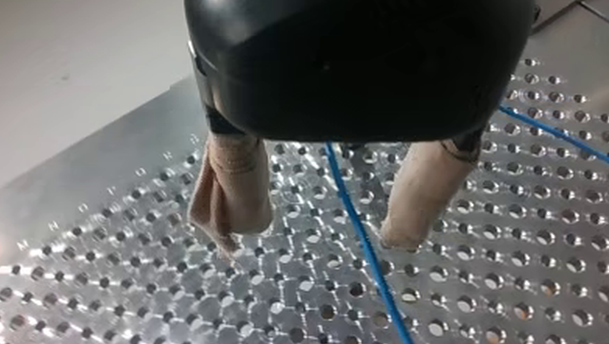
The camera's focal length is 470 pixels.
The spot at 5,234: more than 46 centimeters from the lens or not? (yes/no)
No.
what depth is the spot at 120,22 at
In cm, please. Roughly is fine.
Maybe 38 centimeters.
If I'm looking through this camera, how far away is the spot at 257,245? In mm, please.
Around 273 millimeters.
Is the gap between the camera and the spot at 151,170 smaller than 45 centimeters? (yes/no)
Yes.
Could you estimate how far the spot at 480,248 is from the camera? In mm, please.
Depth: 260 millimeters.
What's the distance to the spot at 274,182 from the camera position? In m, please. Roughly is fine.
Close to 0.29 meters.
